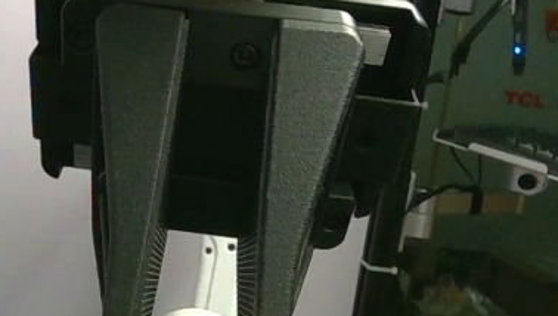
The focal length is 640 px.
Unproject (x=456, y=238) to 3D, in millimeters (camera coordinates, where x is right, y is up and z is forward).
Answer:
(803, -369, 3110)

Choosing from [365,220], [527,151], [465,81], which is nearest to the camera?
[527,151]

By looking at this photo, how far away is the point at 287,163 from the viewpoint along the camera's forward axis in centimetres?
13.3

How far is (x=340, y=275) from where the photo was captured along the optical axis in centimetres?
83.7

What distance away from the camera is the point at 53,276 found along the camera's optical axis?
2.436ft

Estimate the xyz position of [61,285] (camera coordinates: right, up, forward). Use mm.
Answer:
(-262, -154, 747)

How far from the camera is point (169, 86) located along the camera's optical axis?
0.14m

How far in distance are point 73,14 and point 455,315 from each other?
3.25m

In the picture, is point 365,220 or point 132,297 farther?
point 365,220

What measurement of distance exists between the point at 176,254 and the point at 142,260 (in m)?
0.65

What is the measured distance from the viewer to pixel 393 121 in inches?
7.26

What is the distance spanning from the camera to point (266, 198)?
130mm

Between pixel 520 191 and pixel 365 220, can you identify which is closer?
pixel 365 220

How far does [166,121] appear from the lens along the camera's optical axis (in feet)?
0.44

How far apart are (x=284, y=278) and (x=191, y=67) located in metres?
0.06

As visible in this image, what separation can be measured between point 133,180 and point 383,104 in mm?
81

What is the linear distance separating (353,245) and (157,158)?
0.72 metres

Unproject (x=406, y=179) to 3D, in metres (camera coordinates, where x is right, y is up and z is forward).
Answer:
(0.150, -0.025, 0.804)

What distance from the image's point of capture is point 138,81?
0.445ft

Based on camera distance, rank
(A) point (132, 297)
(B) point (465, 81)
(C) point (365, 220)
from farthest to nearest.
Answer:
(B) point (465, 81) → (C) point (365, 220) → (A) point (132, 297)

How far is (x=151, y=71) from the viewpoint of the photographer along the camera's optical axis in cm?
13.6

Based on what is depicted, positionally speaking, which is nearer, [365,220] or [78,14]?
[78,14]
